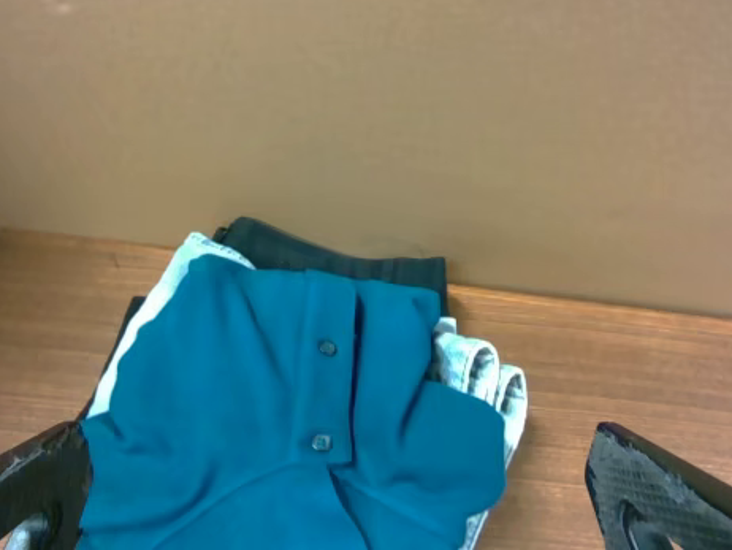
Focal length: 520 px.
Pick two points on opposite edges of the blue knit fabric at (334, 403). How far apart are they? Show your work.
Real size ≈ 22.3 cm
Edges: (111, 402), (488, 405)
Size in the image = √((488 - 111)² + (405 - 402)²) = 377 px
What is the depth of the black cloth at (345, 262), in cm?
46.9
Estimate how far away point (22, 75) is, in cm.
40.3
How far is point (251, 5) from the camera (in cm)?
33.0
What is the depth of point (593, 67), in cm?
31.8
